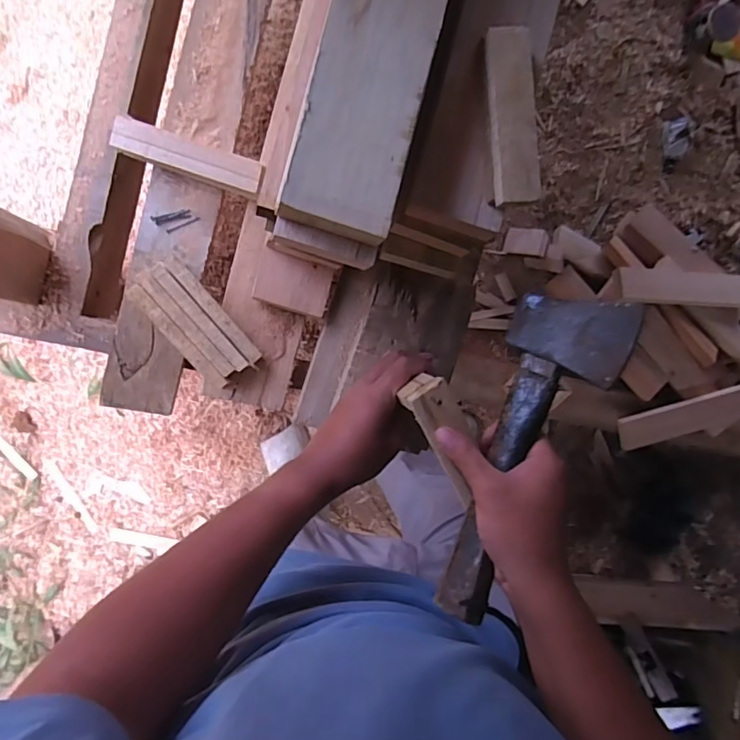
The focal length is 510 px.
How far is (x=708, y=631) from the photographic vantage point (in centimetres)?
107.6

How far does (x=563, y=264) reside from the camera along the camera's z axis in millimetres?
1306

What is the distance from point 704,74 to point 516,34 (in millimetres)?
1370

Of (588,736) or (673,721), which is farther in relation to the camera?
(673,721)

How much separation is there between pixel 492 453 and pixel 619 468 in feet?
3.692

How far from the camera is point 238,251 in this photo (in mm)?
577

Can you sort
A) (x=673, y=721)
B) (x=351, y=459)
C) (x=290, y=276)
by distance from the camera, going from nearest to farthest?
(x=351, y=459) → (x=290, y=276) → (x=673, y=721)

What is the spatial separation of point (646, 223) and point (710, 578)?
1.006 metres

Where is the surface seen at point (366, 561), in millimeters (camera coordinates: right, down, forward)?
(-5, 230, 613)

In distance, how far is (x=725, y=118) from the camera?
55.65 inches

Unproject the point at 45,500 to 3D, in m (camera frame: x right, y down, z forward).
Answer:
(-0.919, 0.369, 1.449)

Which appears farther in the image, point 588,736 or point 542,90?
point 542,90

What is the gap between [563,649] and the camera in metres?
0.360

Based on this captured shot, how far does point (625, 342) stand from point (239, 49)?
0.502 metres

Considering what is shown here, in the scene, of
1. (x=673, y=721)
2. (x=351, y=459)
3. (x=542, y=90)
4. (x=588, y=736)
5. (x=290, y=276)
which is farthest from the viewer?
(x=542, y=90)

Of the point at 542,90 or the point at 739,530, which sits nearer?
the point at 542,90

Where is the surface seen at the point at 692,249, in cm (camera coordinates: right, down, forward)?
(86.4, -32.2, 137.1)

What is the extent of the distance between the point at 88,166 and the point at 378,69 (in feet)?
1.198

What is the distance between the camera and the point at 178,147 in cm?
52.6

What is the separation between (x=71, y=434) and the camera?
1.420 meters

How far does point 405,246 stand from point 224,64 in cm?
28.6

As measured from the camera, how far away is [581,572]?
1.393 meters

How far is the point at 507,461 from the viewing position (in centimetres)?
42.9
